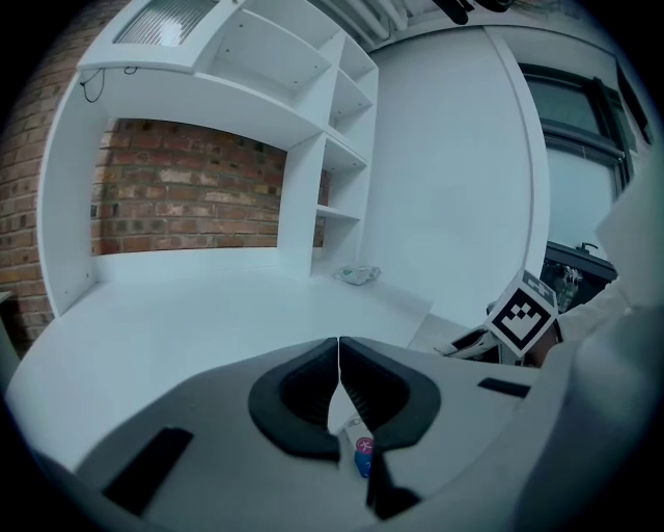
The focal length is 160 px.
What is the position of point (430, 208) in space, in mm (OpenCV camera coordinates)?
(490, -290, 707)

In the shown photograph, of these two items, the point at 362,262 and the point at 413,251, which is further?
the point at 362,262

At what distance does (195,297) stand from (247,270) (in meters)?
0.25

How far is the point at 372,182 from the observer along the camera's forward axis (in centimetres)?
90.5

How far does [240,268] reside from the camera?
54.2 cm

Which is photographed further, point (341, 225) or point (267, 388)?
point (341, 225)

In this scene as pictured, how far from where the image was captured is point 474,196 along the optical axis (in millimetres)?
561

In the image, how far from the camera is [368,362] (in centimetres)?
7.6

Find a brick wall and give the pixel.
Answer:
(188, 186)

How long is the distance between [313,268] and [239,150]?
0.58m

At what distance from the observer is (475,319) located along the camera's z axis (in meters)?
0.60

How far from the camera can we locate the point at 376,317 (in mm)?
350

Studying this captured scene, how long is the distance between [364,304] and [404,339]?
145 mm

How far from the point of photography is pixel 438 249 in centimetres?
70.4

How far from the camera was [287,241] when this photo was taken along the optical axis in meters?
0.58

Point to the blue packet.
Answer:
(362, 458)

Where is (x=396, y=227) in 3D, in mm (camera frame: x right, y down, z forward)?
(352, -213, 837)

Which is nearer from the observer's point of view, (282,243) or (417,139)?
(282,243)

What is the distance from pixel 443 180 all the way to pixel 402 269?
20.62 inches
